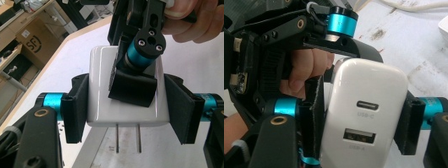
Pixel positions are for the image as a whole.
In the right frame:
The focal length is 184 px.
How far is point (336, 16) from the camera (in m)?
0.098
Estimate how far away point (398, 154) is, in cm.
17.4
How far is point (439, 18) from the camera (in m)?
0.249
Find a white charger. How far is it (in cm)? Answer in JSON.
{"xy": [362, 114], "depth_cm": 9.1}
